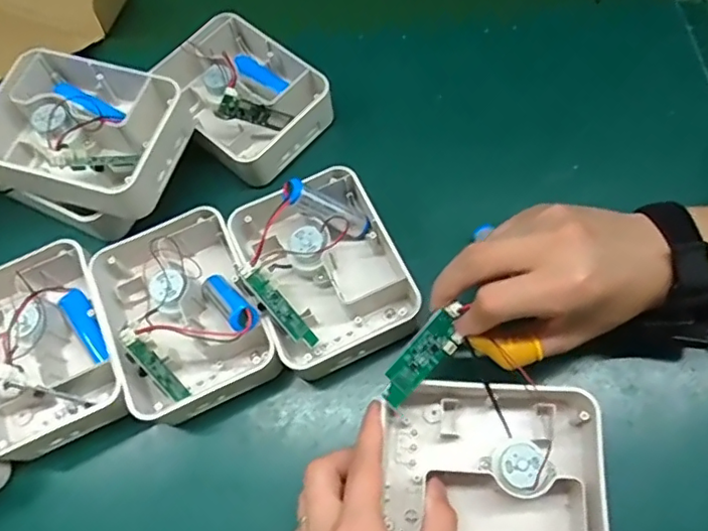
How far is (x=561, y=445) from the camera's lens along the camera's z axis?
1.171ft

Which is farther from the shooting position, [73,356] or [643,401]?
[73,356]

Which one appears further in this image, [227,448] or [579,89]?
[579,89]

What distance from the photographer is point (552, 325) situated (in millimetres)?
309

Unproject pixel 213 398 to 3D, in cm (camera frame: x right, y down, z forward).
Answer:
(-9.3, 8.8, 38.0)

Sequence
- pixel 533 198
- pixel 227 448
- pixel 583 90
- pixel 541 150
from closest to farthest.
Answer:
pixel 227 448
pixel 583 90
pixel 541 150
pixel 533 198

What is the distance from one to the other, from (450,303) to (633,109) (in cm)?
40.6

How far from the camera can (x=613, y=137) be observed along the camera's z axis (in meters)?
0.658

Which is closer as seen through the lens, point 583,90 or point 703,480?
point 703,480

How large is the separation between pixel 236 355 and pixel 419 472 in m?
0.146

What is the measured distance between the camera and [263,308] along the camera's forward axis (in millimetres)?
366

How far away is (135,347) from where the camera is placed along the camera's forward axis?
36.9 cm

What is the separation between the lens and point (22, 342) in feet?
1.303

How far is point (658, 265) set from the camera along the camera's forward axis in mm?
306

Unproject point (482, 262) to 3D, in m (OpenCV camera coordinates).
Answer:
(0.068, -0.002, 0.300)

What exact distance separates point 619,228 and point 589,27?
34.8 cm

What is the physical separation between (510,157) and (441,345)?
55.3cm

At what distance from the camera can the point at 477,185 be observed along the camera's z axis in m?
0.902

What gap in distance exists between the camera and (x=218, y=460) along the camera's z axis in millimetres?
399

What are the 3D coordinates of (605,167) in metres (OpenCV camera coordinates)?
(0.324, -0.125, 0.726)

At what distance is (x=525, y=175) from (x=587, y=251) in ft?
1.877

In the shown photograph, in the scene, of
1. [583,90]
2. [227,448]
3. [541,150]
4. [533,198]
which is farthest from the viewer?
[533,198]

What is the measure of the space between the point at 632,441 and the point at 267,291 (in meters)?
0.261
